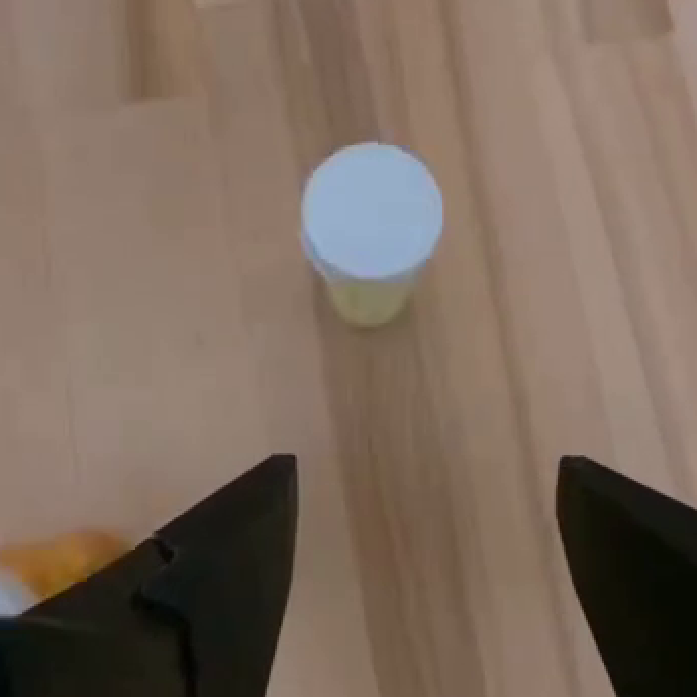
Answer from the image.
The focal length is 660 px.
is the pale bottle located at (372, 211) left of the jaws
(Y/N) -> Y
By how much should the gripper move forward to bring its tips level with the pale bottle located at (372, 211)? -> 3cm forward.
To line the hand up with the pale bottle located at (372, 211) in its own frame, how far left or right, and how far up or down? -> 1cm left; 4cm up.
